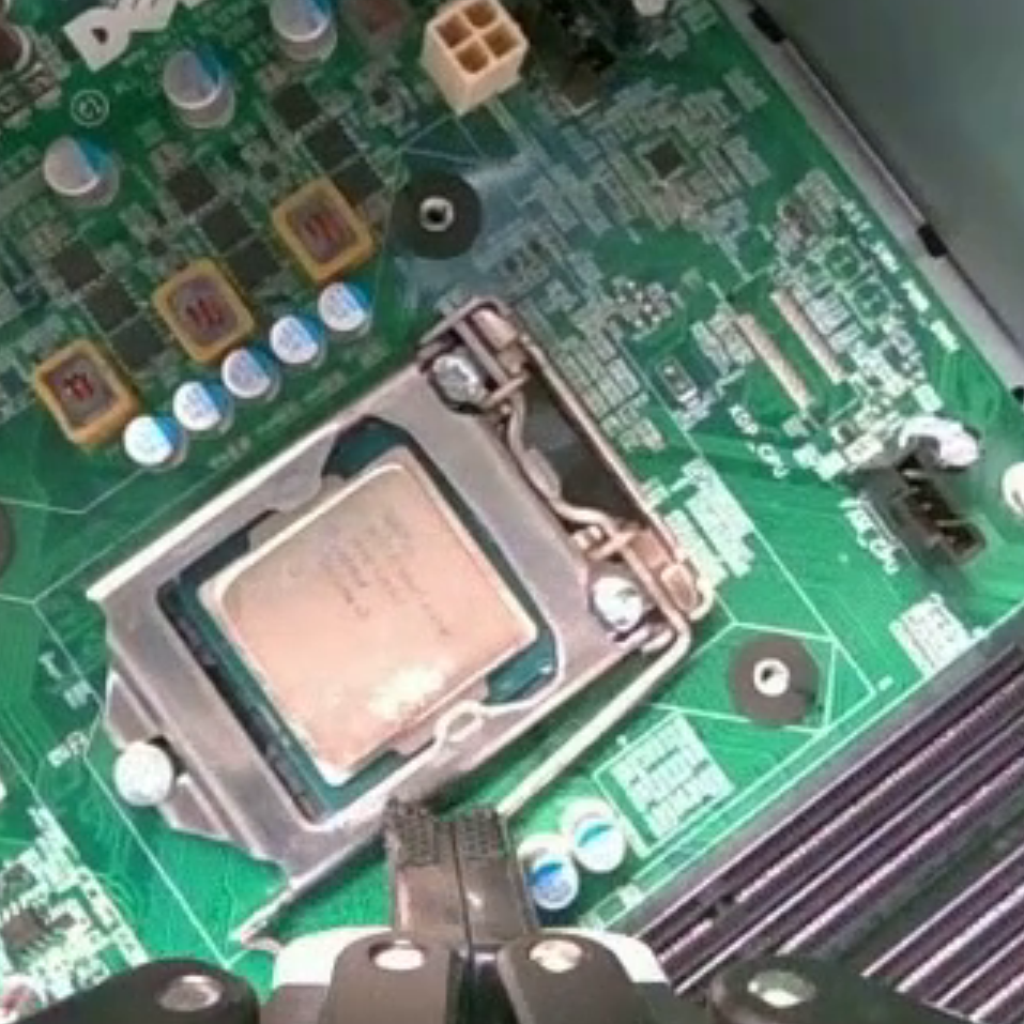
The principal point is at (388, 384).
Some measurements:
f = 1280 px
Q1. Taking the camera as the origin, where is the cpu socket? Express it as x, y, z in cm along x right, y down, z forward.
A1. -0.2, 2.9, 15.9

